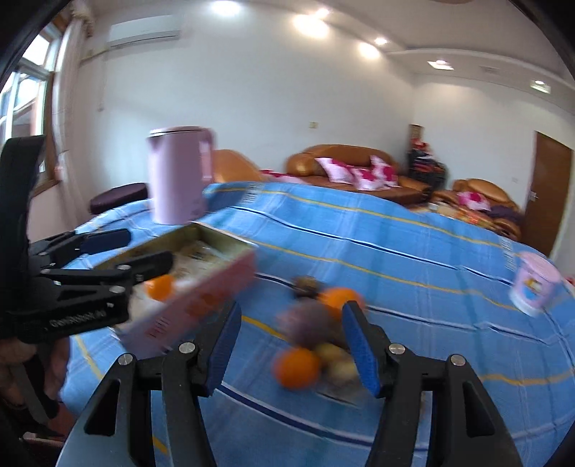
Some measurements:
Question: what depth is the purple fruit located at (306, 323) at
I need it in cm.
Answer: The purple fruit located at (306, 323) is at a depth of 17.6 centimeters.

Question: is the tall pink kettle located at (177, 176) nearer to camera compared to the open rectangular tin box located at (201, 287)
True or false?
Answer: False

Question: Is the distance from the camera to the surface at (449, 97) greater than the distance to the surface at (262, 319)? True or false?
Answer: True

Question: From this vantage point, how far off is the surface at (465, 295)? I need it in cm.
Answer: Along the camera's viewing axis, the surface at (465, 295) is 24.9 centimeters out.

Question: Give me the depth of the surface at (308, 265). I need it in cm.
Answer: The distance from the camera to the surface at (308, 265) comes out to 32.4 centimeters.

Question: Figure out whether the surface at (308, 186) or the surface at (280, 139) is nearer the camera.
Answer: For the surface at (280, 139) versus the surface at (308, 186), closer to the camera is the surface at (308, 186).

Question: From where this photo was taken, how far away is the surface at (263, 162)? I need it in cm.
Answer: The surface at (263, 162) appears at a camera distance of 243.9 centimeters.

